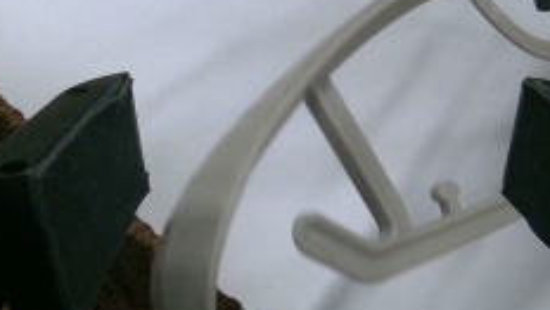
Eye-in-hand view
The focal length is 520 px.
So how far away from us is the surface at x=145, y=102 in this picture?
33.4 cm
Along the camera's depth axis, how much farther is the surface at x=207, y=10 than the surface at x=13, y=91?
6.0 cm
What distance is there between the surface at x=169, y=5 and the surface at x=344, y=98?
14.5 cm
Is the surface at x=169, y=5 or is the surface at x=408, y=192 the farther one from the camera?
the surface at x=169, y=5
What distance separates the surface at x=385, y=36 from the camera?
39.8 cm
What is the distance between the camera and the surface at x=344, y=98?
36.1 cm
